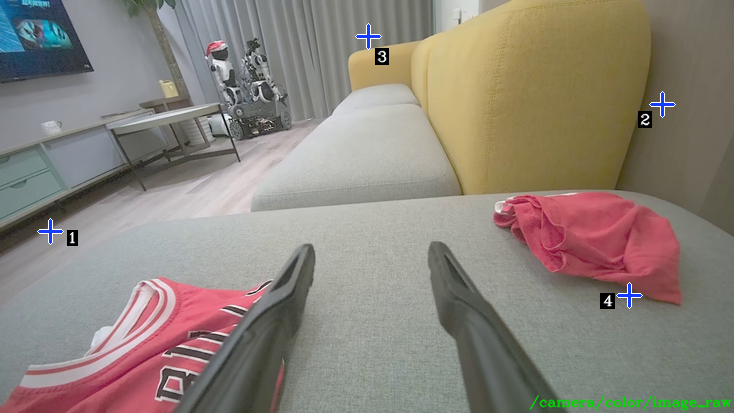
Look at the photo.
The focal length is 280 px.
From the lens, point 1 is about 1.63 metres away.
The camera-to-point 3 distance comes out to 3.30 metres.
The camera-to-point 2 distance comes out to 0.48 metres.
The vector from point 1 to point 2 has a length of 2.73 metres.
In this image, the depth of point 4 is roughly 0.26 metres.
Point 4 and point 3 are 3.83 metres apart.
